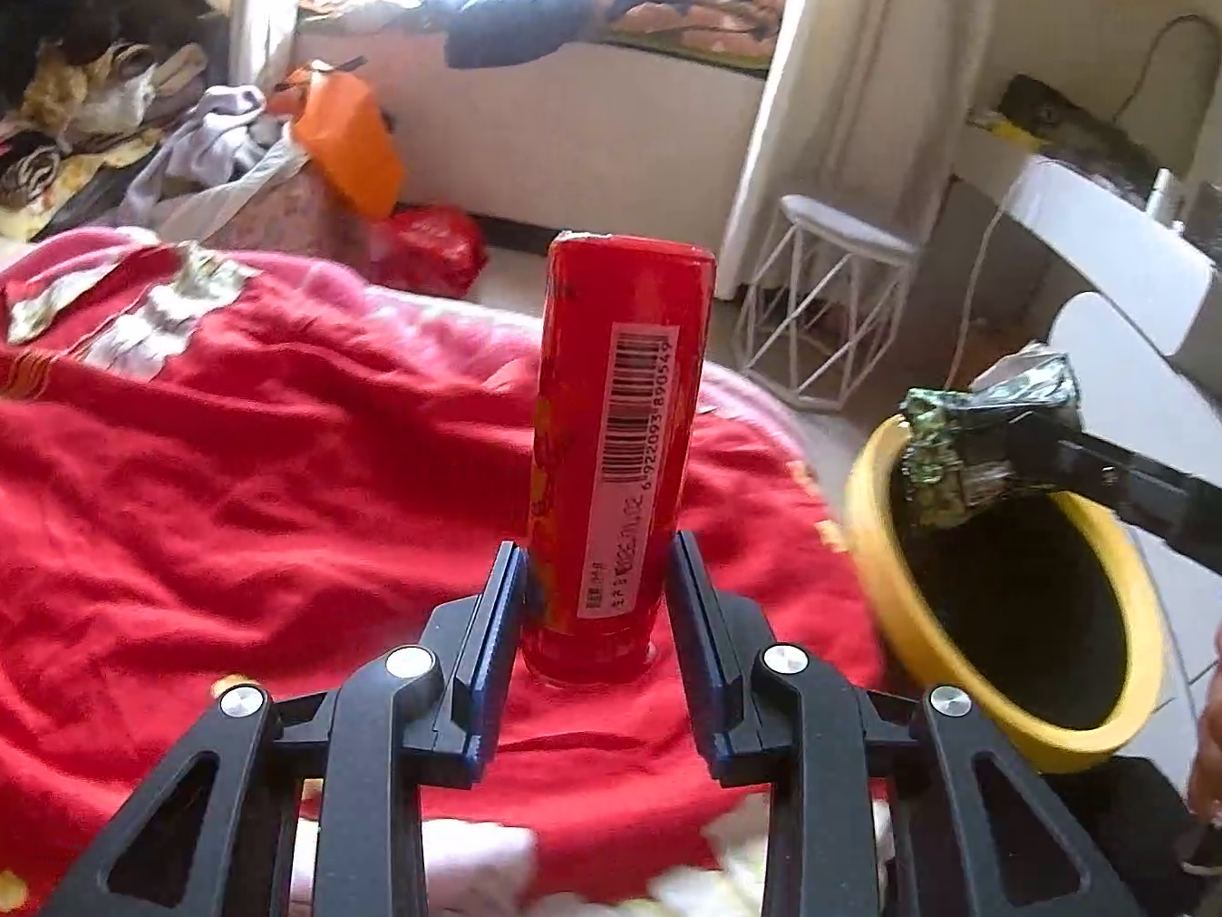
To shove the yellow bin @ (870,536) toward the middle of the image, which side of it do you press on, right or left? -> right
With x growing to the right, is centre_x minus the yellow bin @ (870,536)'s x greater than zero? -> no
